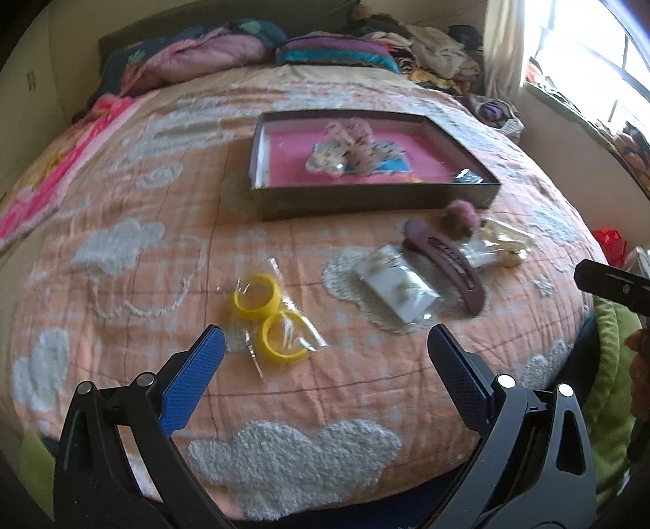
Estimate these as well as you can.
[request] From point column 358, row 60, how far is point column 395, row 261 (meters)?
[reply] 1.211 meters.
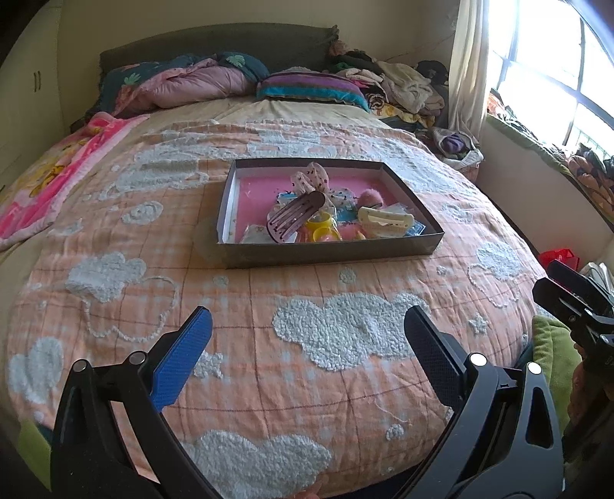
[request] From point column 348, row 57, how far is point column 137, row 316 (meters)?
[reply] 2.055 meters.
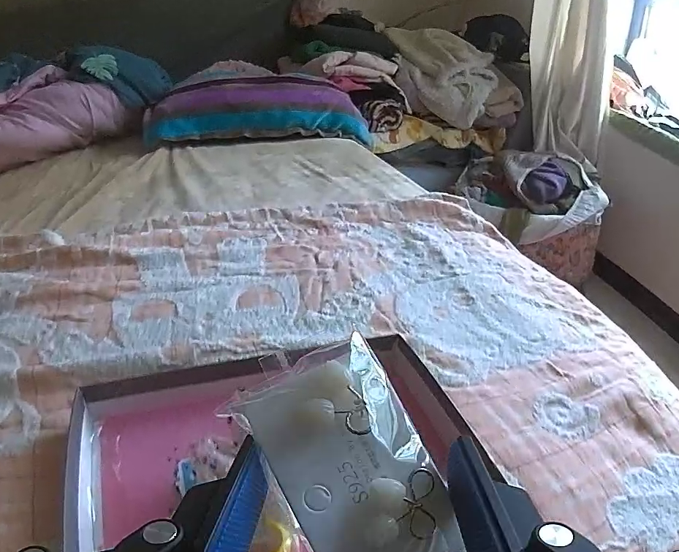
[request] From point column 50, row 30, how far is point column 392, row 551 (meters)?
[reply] 2.096 meters.
